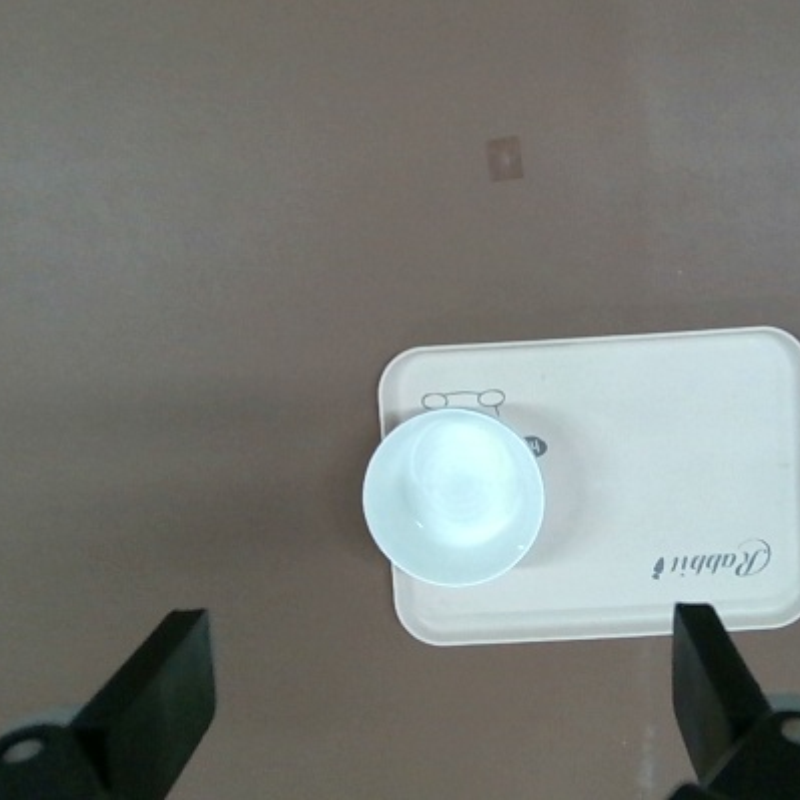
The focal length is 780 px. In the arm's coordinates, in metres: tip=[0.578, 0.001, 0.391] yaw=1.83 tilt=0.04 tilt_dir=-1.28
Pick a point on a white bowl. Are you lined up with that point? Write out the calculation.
White bowl: at (452, 480)
Going straight down, the gripper lands at: (504, 364)
Offset right in the picture ≈ -0.038 m
Offset up in the picture ≈ -0.079 m
Picture right, in the arm's axes = (cos(yaw), sin(yaw)) = (cos(1.83), sin(1.83)) = (-0.256, 0.967)
Picture up, in the arm's axes = (-sin(yaw), cos(yaw)) = (-0.967, -0.256)
Move = offset right × picture right + offset up × picture up = -0.038 × (-0.256, 0.967) + (-0.079) × (-0.967, -0.256) = (0.086, -0.017) m
Target = tip + move = (0.578, 0.001) + (0.086, -0.017) = (0.664, -0.016) m
Distance to move = √(0.086² + (-0.017)²) = 0.088 m
Lined up (within 0.02 m)? 0.088 ≥ 0.02, so no
